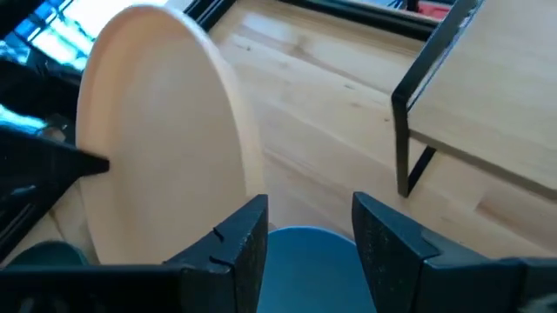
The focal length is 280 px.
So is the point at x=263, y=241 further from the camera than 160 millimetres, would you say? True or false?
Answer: false
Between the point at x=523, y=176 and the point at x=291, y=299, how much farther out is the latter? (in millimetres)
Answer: 140
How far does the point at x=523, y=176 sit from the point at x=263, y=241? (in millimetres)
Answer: 159
